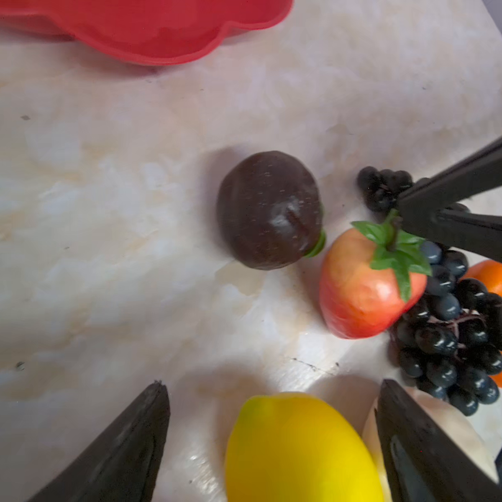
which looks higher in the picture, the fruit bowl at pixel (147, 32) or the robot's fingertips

In the picture, the fruit bowl at pixel (147, 32) appears higher than the robot's fingertips.

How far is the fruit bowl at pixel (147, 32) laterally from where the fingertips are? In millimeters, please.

Lining my fingers up with the fruit bowl at pixel (147, 32) takes a sideways move of 84 mm left.

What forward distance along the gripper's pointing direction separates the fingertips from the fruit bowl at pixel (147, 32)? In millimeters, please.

The forward distance from the fingertips along the approach axis to the fruit bowl at pixel (147, 32) is 170 mm.

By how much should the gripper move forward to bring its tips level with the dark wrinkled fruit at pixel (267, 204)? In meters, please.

The approach-axis offset between the TCP and the dark wrinkled fruit at pixel (267, 204) is 0.067 m.

